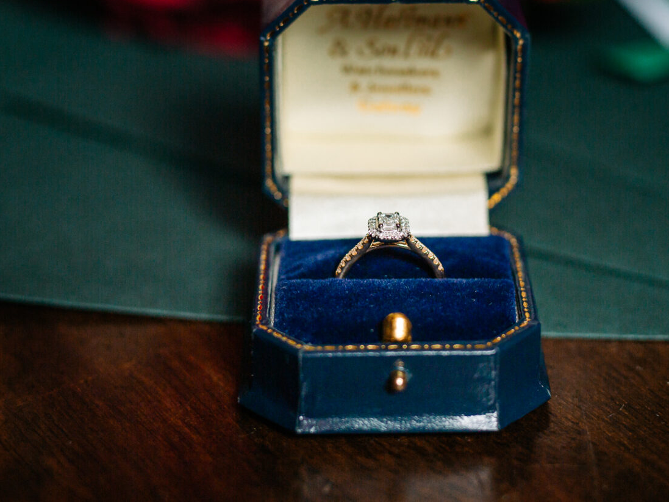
Tip to tip, the blue velvet ring cushion @ (394, 291) measures about 45 mm.
The diamond engagement ring @ (389, 239) and the octagonal ring box @ (411, 151) sit about 36 mm from each other.
